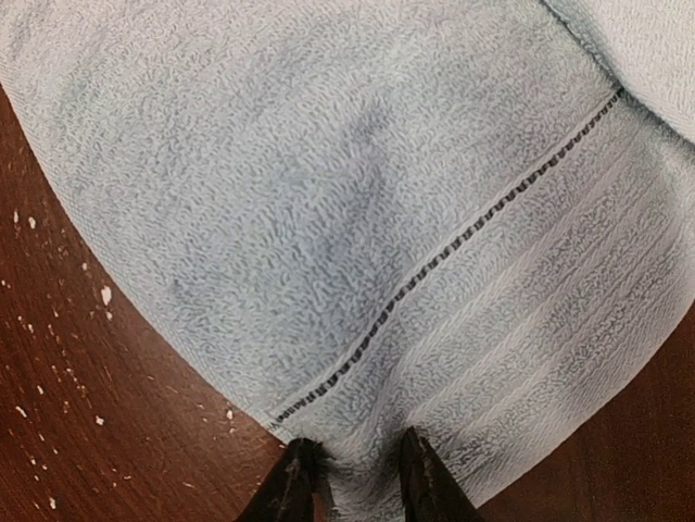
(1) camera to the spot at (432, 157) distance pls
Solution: 8.4 cm
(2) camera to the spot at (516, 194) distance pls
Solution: 8.4 cm
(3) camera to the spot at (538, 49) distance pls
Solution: 8.0 cm
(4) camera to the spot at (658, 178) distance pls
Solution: 8.3 cm
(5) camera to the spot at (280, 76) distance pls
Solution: 8.2 cm
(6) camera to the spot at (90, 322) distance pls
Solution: 8.8 cm
